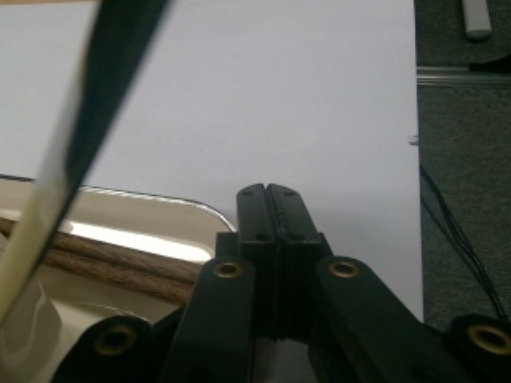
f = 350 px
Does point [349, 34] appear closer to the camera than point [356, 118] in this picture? no
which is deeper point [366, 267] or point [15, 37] point [15, 37]
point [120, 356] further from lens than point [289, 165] no
